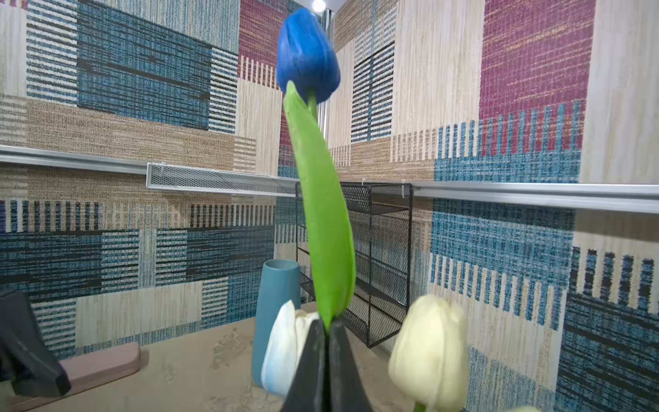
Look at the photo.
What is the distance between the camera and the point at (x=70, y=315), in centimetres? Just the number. 52.2
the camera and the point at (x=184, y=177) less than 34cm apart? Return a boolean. false
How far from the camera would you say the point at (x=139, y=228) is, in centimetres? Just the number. 57.8
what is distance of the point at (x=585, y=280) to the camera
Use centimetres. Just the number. 32.1
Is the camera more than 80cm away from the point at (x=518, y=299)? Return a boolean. false
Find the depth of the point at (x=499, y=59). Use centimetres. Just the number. 39.1
